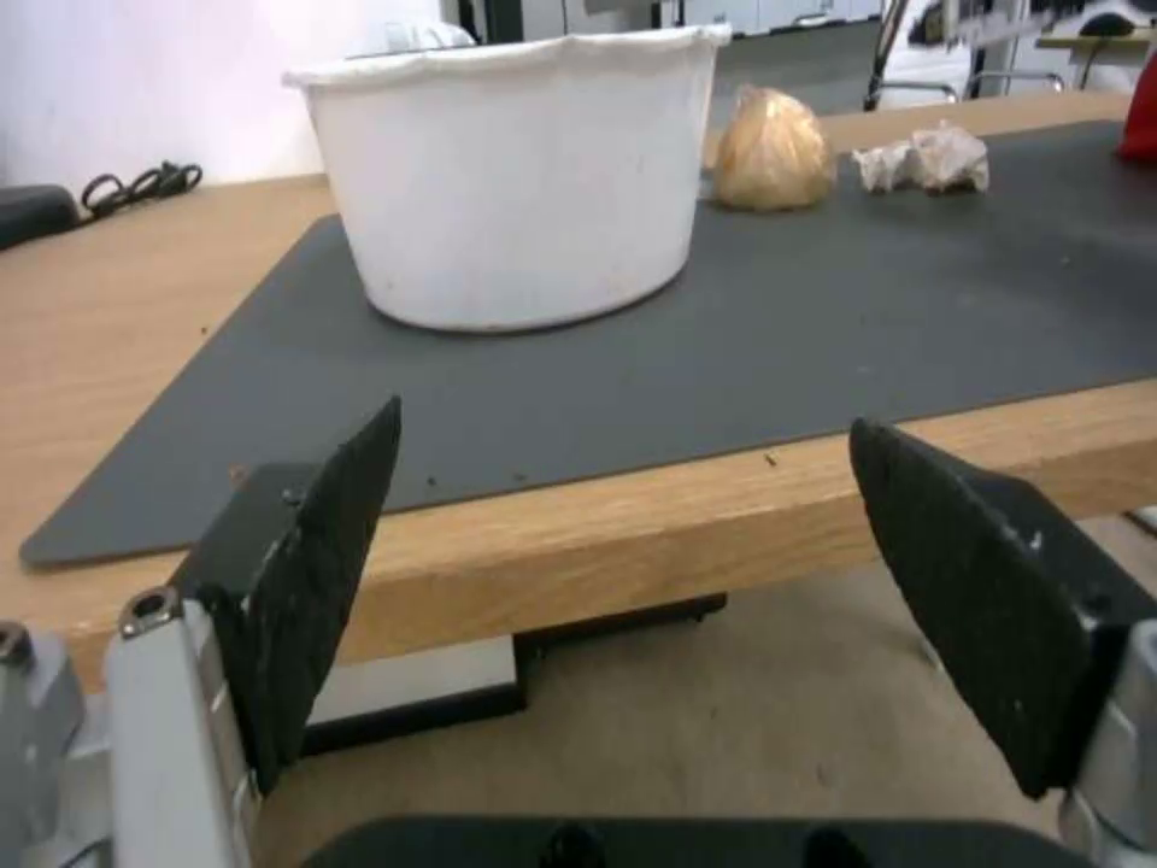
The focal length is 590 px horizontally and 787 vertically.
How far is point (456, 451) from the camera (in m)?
0.213
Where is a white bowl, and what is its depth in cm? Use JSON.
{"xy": [516, 182], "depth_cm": 25.0}
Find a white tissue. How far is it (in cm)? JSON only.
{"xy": [946, 158], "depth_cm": 41.6}
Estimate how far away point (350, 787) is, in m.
1.026
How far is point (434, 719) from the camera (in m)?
1.090
